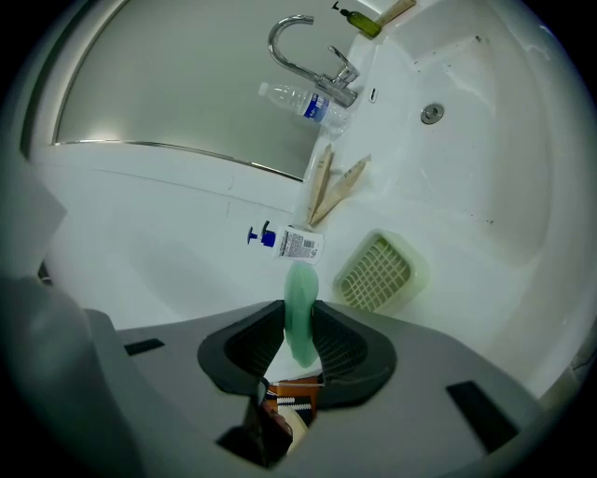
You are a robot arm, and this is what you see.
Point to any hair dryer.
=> This photo doesn't show any hair dryer.
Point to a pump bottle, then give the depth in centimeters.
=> (286, 244), 29 centimetres
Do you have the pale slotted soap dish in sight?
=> Yep.
